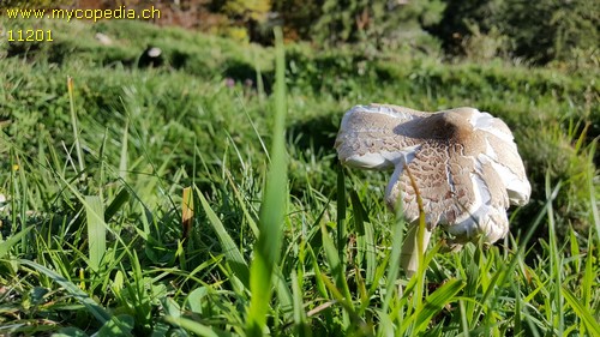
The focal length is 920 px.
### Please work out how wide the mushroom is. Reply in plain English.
The mushroom is approximately 10.7 centimeters in width.

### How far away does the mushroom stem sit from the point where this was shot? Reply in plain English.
The depth of the mushroom stem is 51.6 centimeters.

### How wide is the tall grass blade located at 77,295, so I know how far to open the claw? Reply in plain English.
The real-world width of the tall grass blade located at 77,295 is close to 0.5 centimeters.

